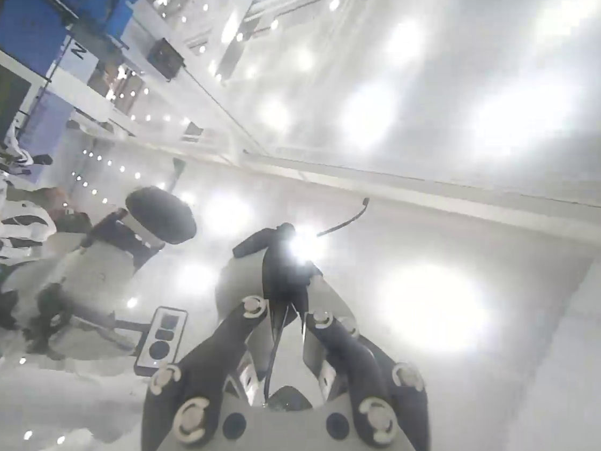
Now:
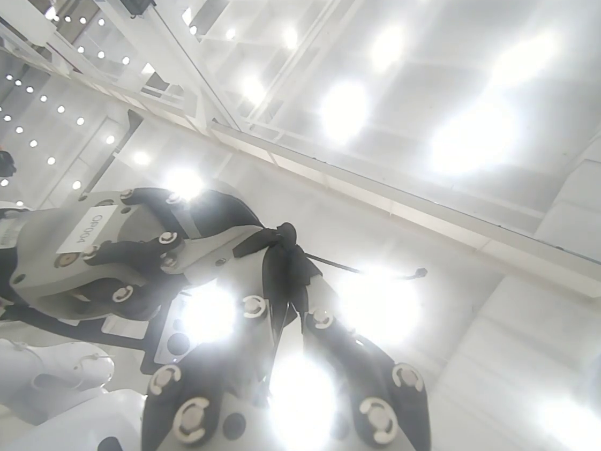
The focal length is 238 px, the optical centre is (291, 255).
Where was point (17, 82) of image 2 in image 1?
[90, 154]
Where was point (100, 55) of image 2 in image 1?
[147, 118]
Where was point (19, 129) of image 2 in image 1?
[94, 191]
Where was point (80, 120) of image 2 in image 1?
[137, 175]
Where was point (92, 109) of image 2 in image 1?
[145, 163]
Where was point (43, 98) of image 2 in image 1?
[109, 162]
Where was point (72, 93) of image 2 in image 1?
[130, 154]
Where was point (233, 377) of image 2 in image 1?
moved
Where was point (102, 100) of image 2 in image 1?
[152, 154]
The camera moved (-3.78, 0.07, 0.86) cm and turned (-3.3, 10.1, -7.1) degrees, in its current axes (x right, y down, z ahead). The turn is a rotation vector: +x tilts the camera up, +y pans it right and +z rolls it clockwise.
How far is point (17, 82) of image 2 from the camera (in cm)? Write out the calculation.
Match in image 1: (90, 154)
Lens distortion: small
With the camera's turn undone = (90, 154) rotated by (3.3, -10.1, 7.1) degrees = (15, 83)
Parallax in x = 15 - 17 = -2 px, too small to triangulate
Depth ≈ 513.9 cm
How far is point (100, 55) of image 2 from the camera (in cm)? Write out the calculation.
Match in image 1: (147, 118)
Lens distortion: small
With the camera's turn undone = (147, 118) rotated by (3.3, -10.1, 7.1) degrees = (98, 56)
Parallax in x = 98 - 100 = -2 px, too small to triangulate
Depth ≈ 515.3 cm
